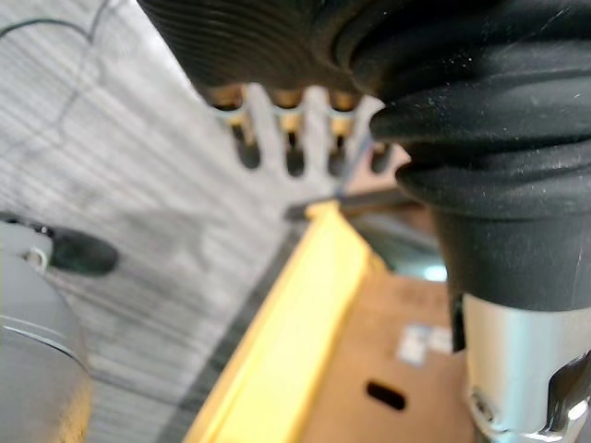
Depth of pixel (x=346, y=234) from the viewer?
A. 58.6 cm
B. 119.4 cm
A
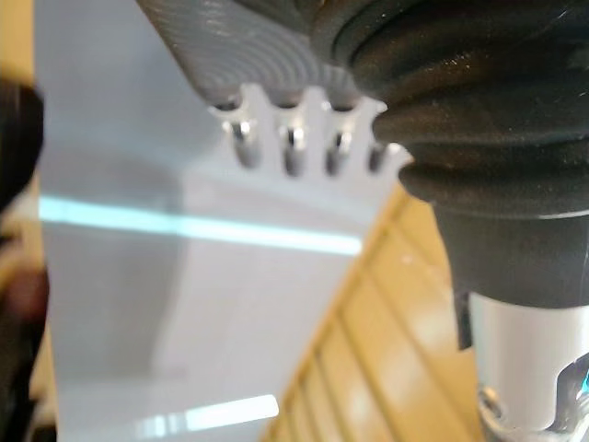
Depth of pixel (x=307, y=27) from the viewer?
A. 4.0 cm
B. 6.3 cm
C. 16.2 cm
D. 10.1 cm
B
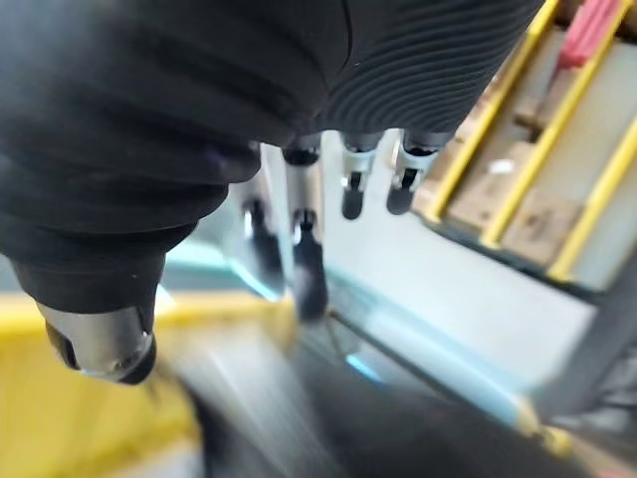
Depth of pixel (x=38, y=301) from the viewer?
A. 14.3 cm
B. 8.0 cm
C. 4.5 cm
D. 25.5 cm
B
